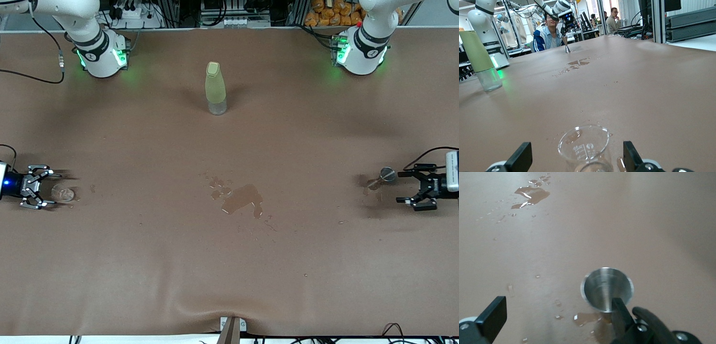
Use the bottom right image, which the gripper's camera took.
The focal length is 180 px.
Shift the hand to face the shiny cup at 607,289: how much over and up or down? I need it in centimeters.
5.1cm right; 0.4cm up.
Please estimate how far the shiny cup at 607,289 lies ahead of the gripper tips along its pointing axis. I need it in centimeters.
3.2cm.
